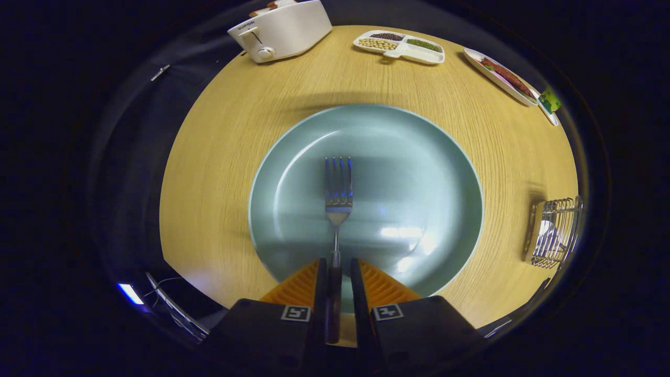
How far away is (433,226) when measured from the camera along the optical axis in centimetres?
14.2

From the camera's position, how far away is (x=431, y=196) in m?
0.14

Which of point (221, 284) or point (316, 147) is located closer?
point (316, 147)

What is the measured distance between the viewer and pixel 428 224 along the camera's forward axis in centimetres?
14.3

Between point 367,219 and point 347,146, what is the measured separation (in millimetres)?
81

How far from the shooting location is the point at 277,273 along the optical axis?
14.0 centimetres

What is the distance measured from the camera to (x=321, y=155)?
0.528 feet

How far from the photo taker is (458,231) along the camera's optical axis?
0.13 metres

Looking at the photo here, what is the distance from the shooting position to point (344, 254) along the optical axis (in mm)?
153

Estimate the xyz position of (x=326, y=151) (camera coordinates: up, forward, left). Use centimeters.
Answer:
(4.8, 16.0, 1.2)

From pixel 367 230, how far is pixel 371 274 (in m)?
0.05

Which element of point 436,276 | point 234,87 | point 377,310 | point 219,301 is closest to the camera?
point 377,310

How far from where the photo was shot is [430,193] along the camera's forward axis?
0.477ft

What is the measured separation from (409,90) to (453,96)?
0.07 m

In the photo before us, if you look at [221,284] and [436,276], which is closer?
[436,276]

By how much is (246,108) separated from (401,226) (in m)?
0.28

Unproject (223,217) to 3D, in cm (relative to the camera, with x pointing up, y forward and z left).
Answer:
(-3.4, 19.3, 15.6)

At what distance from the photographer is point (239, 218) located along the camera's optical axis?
18.8 cm

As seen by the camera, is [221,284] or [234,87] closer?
[221,284]

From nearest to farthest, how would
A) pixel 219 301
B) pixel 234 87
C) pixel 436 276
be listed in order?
pixel 436 276 → pixel 219 301 → pixel 234 87

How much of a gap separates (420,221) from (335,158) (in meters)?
0.10

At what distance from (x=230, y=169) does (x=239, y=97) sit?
0.16 metres

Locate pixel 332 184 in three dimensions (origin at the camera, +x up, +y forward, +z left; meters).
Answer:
(0.012, 0.153, 0.006)
